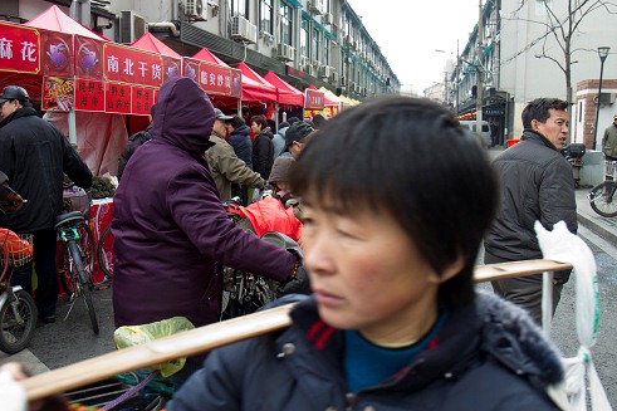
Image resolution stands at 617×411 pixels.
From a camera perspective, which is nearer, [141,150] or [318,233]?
[318,233]

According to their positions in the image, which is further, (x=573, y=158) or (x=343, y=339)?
(x=573, y=158)

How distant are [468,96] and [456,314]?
69.1m

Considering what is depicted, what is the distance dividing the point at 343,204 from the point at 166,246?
1.67 metres

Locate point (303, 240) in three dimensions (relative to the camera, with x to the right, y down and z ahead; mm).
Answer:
(-10, 66, 1140)

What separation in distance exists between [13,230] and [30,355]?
1.12 meters

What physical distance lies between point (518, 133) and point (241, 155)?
31.5 meters

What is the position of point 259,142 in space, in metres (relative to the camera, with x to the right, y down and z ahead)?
(-0.85, -1.09, 10.48)

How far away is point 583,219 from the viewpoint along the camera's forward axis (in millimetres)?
11002

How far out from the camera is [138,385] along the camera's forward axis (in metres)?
2.40

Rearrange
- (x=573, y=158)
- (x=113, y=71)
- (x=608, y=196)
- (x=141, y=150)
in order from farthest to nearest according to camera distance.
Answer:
(x=573, y=158) > (x=608, y=196) > (x=113, y=71) > (x=141, y=150)

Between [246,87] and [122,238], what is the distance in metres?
11.1

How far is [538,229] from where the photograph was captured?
1.81 metres

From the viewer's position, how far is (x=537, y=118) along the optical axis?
394 cm

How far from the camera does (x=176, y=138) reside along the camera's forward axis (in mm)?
2623

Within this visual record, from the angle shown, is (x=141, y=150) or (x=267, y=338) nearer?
(x=267, y=338)

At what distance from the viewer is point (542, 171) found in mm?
3679

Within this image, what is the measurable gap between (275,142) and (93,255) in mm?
5340

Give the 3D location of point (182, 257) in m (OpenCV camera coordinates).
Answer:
(-0.53, 0.22, 2.53)

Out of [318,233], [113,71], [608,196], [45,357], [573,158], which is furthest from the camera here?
[573,158]

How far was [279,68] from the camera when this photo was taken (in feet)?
80.6

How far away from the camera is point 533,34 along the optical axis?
124 feet

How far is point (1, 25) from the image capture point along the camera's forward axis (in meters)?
5.51
